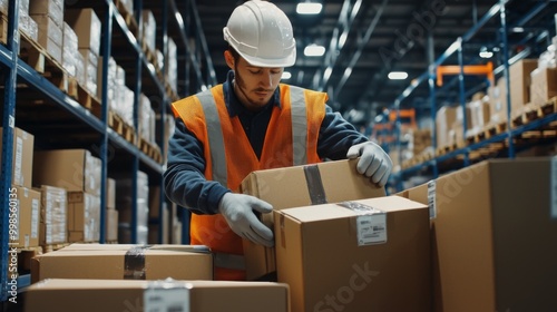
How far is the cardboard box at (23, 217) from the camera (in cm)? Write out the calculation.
Endpoints: (26, 187), (23, 248)
Actual span ~ 34.9 cm
Apparent span = sqrt((26 - 23)**2 + (248 - 187)**2) = 61 px
Focal length ~ 570 px
Distance = focal length * actual span / apparent span = 570 * 34.9 / 61 = 326.1 cm
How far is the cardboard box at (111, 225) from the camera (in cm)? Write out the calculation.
Endpoints: (112, 208), (112, 242)
Actual span ~ 31.7 cm
Apparent span = 242 - 208 = 34 px
Distance = focal length * actual span / apparent span = 570 * 31.7 / 34 = 531.4 cm
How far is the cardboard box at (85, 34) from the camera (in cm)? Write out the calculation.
Endpoints: (76, 8), (99, 55)
Actual span ~ 41.1 cm
Apparent span = sqrt((99 - 76)**2 + (55 - 8)**2) = 52 px
Distance = focal length * actual span / apparent span = 570 * 41.1 / 52 = 450.5 cm
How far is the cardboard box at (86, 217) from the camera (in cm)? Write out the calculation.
Endpoints: (83, 192), (83, 242)
Actual span ~ 37.5 cm
Apparent span = 242 - 192 = 50 px
Distance = focal length * actual span / apparent span = 570 * 37.5 / 50 = 427.5 cm
